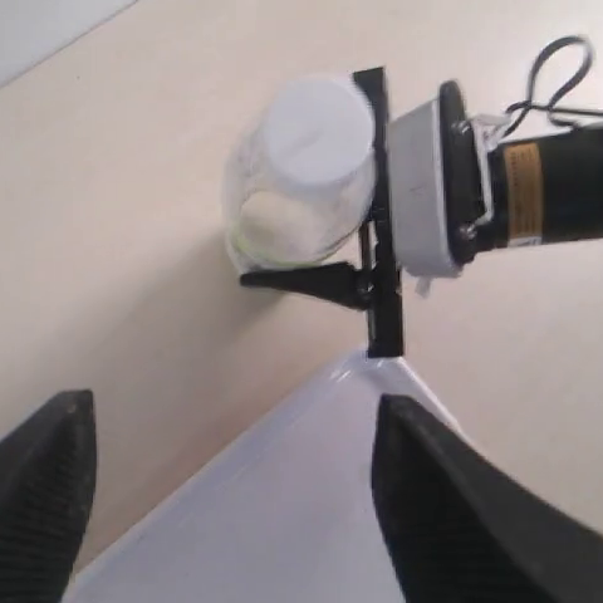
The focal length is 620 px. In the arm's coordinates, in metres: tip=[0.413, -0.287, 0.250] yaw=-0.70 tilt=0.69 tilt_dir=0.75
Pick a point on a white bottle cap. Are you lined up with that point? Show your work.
White bottle cap: at (315, 163)
Going straight down, the gripper lands at: (192, 468)
Offset right in the image ≈ 0.030 m
Offset up in the image ≈ 0.089 m
Image right, in the arm's axes = (cos(yaw), sin(yaw)) = (cos(-0.70), sin(-0.70)) = (0.765, -0.644)
Image up, in the arm's axes = (-sin(yaw), cos(yaw)) = (0.644, 0.765)
Move = offset right · image right + offset up · image up = 0.030 · (0.765, -0.644) + 0.089 · (0.644, 0.765) = (0.080, 0.049) m
Goal = tip + move = (0.413, -0.287) + (0.080, 0.049) = (0.493, -0.238) m
Length of the move = √(0.080² + 0.049²) = 0.094 m
Lined up (within 0.02 m)? 0.094 ≥ 0.02, so no
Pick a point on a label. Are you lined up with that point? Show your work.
Label: at (521, 157)
Going straight down, the gripper lands at: (192, 468)
Offset right in the image ≈ 0.150 m
Offset up in the image ≈ 0.142 m
Image right, in the arm's axes = (cos(yaw), sin(yaw)) = (cos(-0.70), sin(-0.70)) = (0.765, -0.644)
Image up, in the arm's axes = (-sin(yaw), cos(yaw)) = (0.644, 0.765)
Move = offset right · image right + offset up · image up = 0.150 · (0.765, -0.644) + 0.142 · (0.644, 0.765) = (0.206, 0.012) m
Goal = tip + move = (0.413, -0.287) + (0.206, 0.012) = (0.619, -0.275) m
Length of the move = √(0.206² + 0.012²) = 0.206 m
Lined up (within 0.02 m)? 0.206 ≥ 0.02, so no
